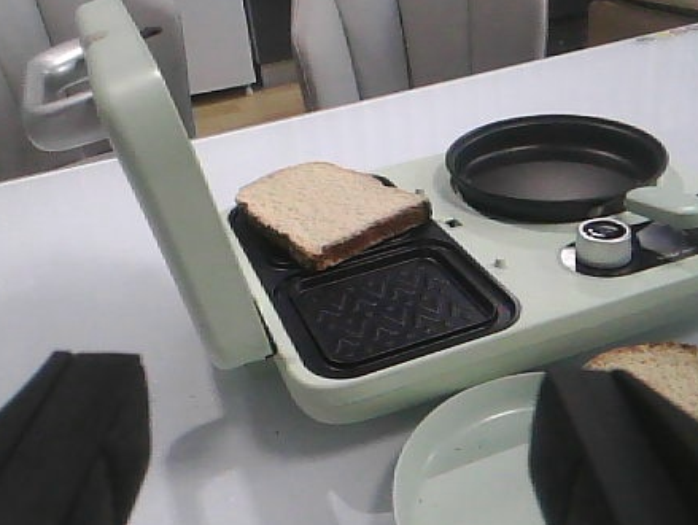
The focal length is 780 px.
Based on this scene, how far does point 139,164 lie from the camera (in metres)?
0.332

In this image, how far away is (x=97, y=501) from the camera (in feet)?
0.287

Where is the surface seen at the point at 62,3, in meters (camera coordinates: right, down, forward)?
(-0.598, -0.540, 1.613)

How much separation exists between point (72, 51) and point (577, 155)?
0.406 metres

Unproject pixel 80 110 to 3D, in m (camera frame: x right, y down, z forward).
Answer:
(-0.126, -0.071, 0.362)

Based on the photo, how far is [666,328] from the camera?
533 mm

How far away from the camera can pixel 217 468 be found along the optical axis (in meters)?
0.465

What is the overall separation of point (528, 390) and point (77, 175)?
1.998 ft

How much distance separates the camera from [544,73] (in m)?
1.014

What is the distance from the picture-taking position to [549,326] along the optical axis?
1.506ft

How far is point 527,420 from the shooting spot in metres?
0.458

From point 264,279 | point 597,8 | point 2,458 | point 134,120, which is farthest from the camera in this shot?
point 597,8

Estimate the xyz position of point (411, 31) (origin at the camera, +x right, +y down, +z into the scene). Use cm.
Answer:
(11.7, -43.6, 145.5)

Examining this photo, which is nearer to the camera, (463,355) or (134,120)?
(134,120)

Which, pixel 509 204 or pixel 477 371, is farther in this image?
pixel 509 204

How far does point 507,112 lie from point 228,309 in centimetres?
62.2

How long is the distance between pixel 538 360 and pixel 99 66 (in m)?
0.294

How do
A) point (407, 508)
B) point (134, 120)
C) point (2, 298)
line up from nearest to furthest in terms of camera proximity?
1. point (134, 120)
2. point (407, 508)
3. point (2, 298)

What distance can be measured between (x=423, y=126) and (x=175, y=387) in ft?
1.591

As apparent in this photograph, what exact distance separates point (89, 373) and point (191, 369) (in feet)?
1.491

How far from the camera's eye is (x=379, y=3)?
1.424 metres

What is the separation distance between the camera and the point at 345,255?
21.00 inches

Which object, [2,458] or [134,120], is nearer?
[2,458]
